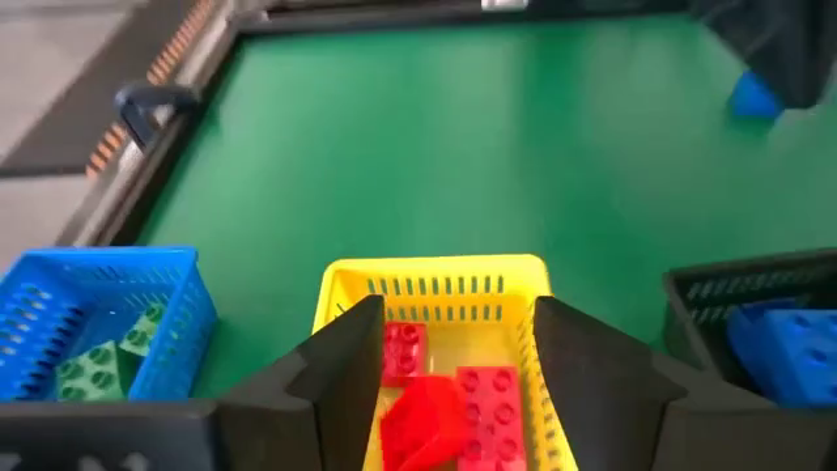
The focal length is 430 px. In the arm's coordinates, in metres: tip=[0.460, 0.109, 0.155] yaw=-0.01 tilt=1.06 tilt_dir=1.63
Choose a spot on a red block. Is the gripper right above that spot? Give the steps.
Red block: at (495, 449)
Where the gripper would land: (473, 441)
Offset right in the image ≈ 0.010 m
Offset up in the image ≈ -0.003 m
Image right, in the arm's axes = (cos(yaw), sin(yaw)) = (cos(-0.01), sin(-0.01)) = (1.000, -0.010)
Image up, in the arm's axes = (-sin(yaw), cos(yaw)) = (0.010, 1.000)
Move = offset right × image right + offset up × image up = 0.010 × (1.000, -0.010) + (-0.003) × (0.010, 1.000) = (0.010, -0.003) m
New position = tip + move = (0.460, 0.109) + (0.010, -0.003) = (0.470, 0.106) m
Length of the move = √(0.010² + (-0.003)²) = 0.010 m
Lined up (within 0.02 m)? 0.010 < 0.02, so yes
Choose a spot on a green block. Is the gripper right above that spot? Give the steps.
Green block: at (97, 373)
Where the gripper would land: (473, 441)
Offset right in the image ≈ -0.208 m
Offset up in the image ≈ 0.040 m
Image right, in the arm's axes = (cos(yaw), sin(yaw)) = (cos(-0.01), sin(-0.01)) = (1.000, -0.010)
Image up, in the arm's axes = (-sin(yaw), cos(yaw)) = (0.010, 1.000)
Move = offset right × image right + offset up × image up = -0.208 × (1.000, -0.010) + 0.040 × (0.010, 1.000) = (-0.208, 0.042) m
New position = tip + move = (0.460, 0.109) + (-0.208, 0.042) = (0.252, 0.151) m
Length of the move = √((-0.208)² + 0.042²) = 0.212 m
Lined up (within 0.02 m)? 0.212 ≥ 0.02, so no
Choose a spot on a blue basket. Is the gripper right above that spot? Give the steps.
Blue basket: at (76, 292)
Where the gripper would land: (473, 441)
Offset right in the image ≈ -0.252 m
Offset up in the image ≈ 0.095 m
Image right, in the arm's axes = (cos(yaw), sin(yaw)) = (cos(-0.01), sin(-0.01)) = (1.000, -0.010)
Image up, in the arm's axes = (-sin(yaw), cos(yaw)) = (0.010, 1.000)
Move = offset right × image right + offset up × image up = -0.252 × (1.000, -0.010) + 0.095 × (0.010, 1.000) = (-0.251, 0.098) m
New position = tip + move = (0.460, 0.109) + (-0.251, 0.098) = (0.209, 0.207) m
Length of the move = √((-0.251)² + 0.098²) = 0.269 m
Lined up (within 0.02 m)? 0.269 ≥ 0.02, so no
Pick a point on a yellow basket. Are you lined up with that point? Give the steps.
Yellow basket: at (468, 295)
Where the gripper would land: (473, 441)
Offset right in the image ≈ 0.003 m
Offset up in the image ≈ 0.071 m
Image right, in the arm's axes = (cos(yaw), sin(yaw)) = (cos(-0.01), sin(-0.01)) = (1.000, -0.010)
Image up, in the arm's axes = (-sin(yaw), cos(yaw)) = (0.010, 1.000)
Move = offset right × image right + offset up × image up = 0.003 × (1.000, -0.010) + 0.071 × (0.010, 1.000) = (0.004, 0.071) m
New position = tip + move = (0.460, 0.109) + (0.004, 0.071) = (0.464, 0.180) m
Length of the move = √(0.004² + 0.071²) = 0.071 m
Lined up (within 0.02 m)? 0.071 ≥ 0.02, so no
